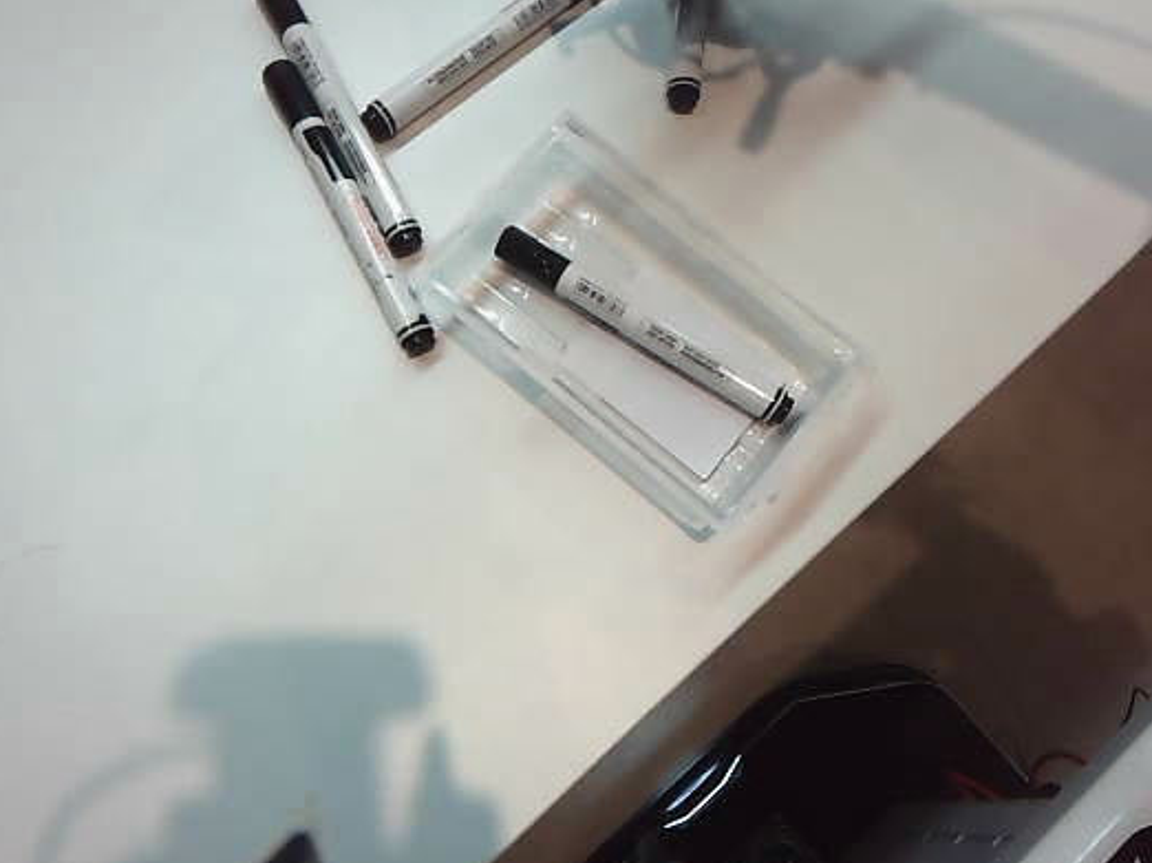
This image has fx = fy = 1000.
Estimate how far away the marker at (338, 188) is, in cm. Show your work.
Real span ~ 14.6 cm
Edges: (273, 62), (423, 352)
Span in pixels = sqrt((423 - 273)**2 + (352 - 62)**2) = 326 px
Depth = focal length * real span / span in pixels = 1000 * 14.6 / 326 = 44.8 cm
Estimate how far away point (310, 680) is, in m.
0.40
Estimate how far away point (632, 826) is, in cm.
108.0
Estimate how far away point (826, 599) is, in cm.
117.8
